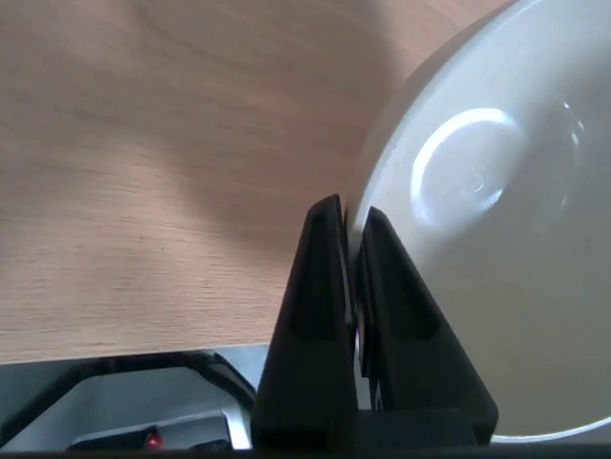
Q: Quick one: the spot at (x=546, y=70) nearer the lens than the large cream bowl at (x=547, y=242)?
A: yes
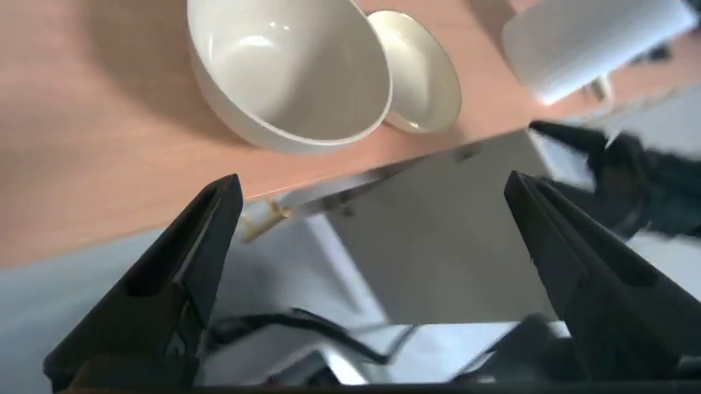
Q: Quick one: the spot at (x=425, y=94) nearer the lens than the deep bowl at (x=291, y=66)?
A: no
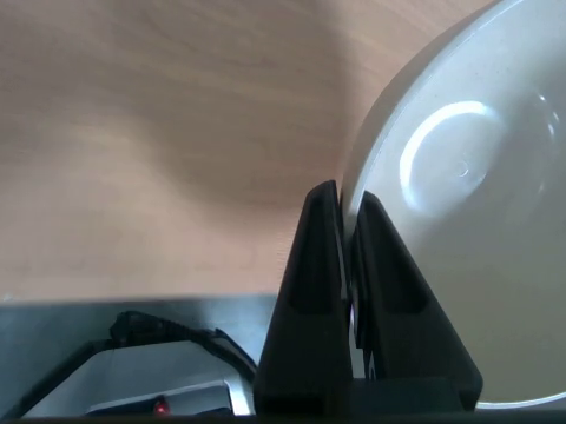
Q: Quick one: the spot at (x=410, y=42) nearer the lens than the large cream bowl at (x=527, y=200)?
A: no
